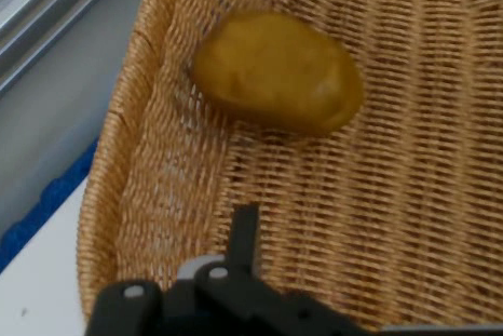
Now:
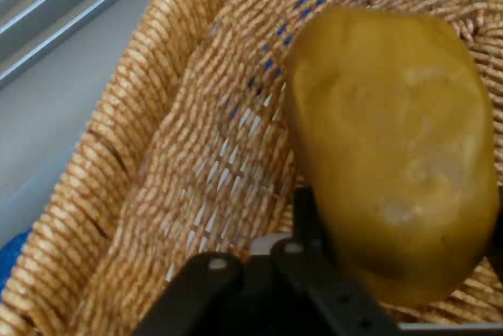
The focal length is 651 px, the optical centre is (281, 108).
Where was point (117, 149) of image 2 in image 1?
[147, 40]
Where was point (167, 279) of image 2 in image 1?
[180, 119]
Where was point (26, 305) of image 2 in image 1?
[118, 109]
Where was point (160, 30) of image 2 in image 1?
out of view
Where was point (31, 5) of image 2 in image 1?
out of view
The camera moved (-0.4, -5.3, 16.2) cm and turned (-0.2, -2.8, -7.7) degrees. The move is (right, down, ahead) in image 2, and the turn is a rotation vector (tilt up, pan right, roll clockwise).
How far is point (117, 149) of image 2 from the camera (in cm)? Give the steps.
In image 1: (147, 40)
Lens distortion: small
With the camera's turn undone = (147, 40) rotated by (0.2, 2.8, 7.7) degrees = (190, 23)
Disparity in y = 23 - 149 = -126 px
Pixels from centre = 23 - 108 = -85 px
Depth = (focal length * move down - pixels from centre * move ahead) / disparity = (651 * (-5.3) - (-85) * 16.2) / (-126) = (-3450.3 - (-1377)) / (-126) = -2073.3 / (-126) = 16.5 cm
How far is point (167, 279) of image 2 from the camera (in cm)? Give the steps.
In image 1: (180, 119)
Lens distortion: small
With the camera's turn undone = (180, 119) rotated by (0.2, 2.8, 7.7) degrees = (212, 105)
Disparity in y = 105 - 279 = -174 px
Pixels from centre = 105 - 108 = -3 px
Depth = (focal length * move down - pixels from centre * move ahead) / disparity = (651 * (-5.3) - (-3) * 16.2) / (-174) = (-3450.3 - (-48.6)) / (-174) = -3401.7 / (-174) = 19.6 cm
